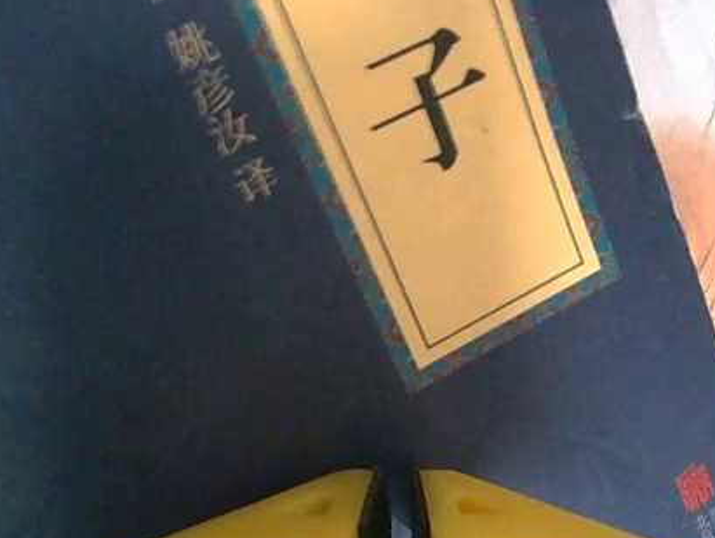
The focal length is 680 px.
How far is the surface at [307, 58] away from the surface at [273, 458] in inches?
2.0 in

what depth is the surface at [307, 58] at
In inches, please.
3.0 in

Please give distance of the surface at [689, 173] from the surface at [460, 84]. In inches, please.
2.0 in

How far is the surface at [174, 117] from where the picture was taken in inches?
3.0 in

Depth to the surface at [460, 84], please. In inches, please.
3.2 in

How far does the surface at [689, 173] lie from the point of view of this shot in inches?
4.3 in

Could you tell me how far apart the surface at [112, 67] and the surface at [145, 275] really are in inches?
1.0 in

Could you estimate how far the surface at [112, 67] is from the camera in inches?
3.0 in

